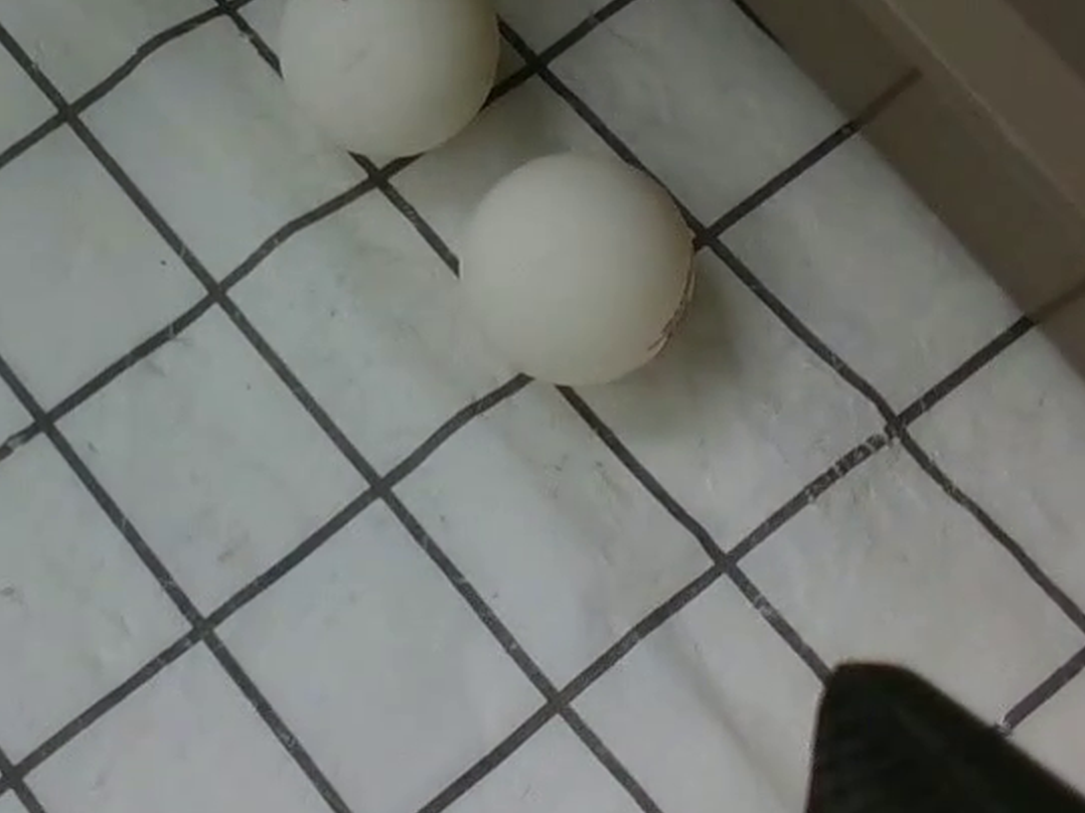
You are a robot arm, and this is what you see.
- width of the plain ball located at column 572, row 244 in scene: 1.5 in.
